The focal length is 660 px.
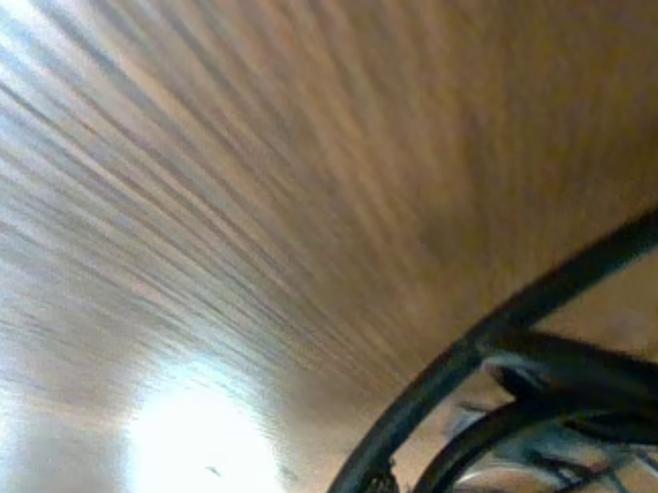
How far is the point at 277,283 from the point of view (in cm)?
8.5

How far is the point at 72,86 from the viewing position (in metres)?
0.048

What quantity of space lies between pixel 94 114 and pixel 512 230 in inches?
1.98

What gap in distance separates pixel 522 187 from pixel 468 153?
1.2cm

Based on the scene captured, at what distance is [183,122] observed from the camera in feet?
0.175

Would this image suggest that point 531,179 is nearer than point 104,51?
No

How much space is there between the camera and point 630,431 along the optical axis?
0.086 metres

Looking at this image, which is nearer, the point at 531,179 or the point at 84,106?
the point at 84,106

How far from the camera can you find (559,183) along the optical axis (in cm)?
7.2

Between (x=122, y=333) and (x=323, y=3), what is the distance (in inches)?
2.43

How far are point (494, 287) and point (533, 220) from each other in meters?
0.021

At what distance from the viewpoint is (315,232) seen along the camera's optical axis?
0.241ft

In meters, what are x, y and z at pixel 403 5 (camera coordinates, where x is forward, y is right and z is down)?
(0.045, 0.005, -0.016)

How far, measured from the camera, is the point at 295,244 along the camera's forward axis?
0.247 feet

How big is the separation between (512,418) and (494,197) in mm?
37

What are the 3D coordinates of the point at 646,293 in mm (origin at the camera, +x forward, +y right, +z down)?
(118, 60, 9)

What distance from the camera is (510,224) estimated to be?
0.260ft

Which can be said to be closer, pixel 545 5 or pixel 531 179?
pixel 545 5

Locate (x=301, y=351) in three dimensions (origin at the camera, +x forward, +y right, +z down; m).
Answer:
(0.113, -0.004, 0.018)

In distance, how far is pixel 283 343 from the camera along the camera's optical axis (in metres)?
0.107

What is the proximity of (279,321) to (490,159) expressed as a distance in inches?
1.76
